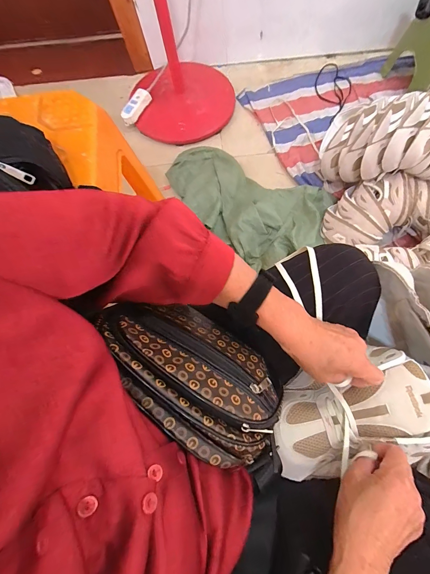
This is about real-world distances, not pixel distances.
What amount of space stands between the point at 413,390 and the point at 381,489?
0.409 feet

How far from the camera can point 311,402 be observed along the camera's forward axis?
0.364 metres

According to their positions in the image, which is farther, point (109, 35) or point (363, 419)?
point (109, 35)

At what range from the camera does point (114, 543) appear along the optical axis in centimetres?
19.0

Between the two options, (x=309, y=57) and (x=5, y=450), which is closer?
(x=5, y=450)

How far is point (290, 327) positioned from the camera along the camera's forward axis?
29.4cm

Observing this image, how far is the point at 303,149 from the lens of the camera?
3.314ft

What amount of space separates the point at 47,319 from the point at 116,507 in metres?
0.139

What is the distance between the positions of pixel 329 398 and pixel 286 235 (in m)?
0.547

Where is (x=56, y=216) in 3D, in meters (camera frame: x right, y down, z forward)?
(-0.124, -0.056, 0.244)

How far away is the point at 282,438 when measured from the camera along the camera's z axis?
1.093 feet

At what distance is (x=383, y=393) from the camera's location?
32.0 centimetres

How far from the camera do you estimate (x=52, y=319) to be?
0.211m

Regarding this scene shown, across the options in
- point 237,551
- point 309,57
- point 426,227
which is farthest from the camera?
point 309,57

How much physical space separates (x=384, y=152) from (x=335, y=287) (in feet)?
1.677

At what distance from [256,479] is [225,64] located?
61.07 inches

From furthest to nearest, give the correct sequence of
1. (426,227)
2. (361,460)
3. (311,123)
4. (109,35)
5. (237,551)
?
(109,35), (311,123), (426,227), (361,460), (237,551)

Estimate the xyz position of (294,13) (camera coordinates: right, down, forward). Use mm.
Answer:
(329, -1065, 1089)

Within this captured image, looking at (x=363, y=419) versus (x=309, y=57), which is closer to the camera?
(x=363, y=419)

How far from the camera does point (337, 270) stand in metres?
0.364

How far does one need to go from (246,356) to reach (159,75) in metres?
1.361

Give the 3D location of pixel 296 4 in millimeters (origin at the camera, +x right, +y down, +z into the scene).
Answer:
(330, -1077, 1066)

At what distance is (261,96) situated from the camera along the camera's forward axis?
116.8 cm
